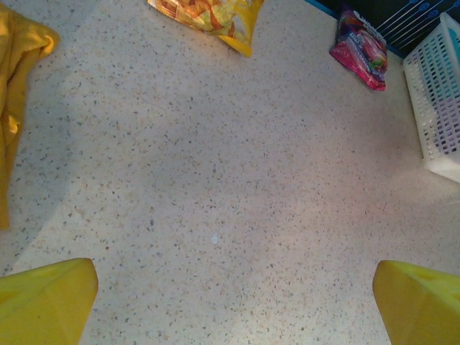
To aim the arm at the cloth at (27, 41), jog it 0.16 m left and 0.07 m up.
Moving straight along its axis, the tool tip reaches the level of the cloth at (27, 41) after 0.17 m.
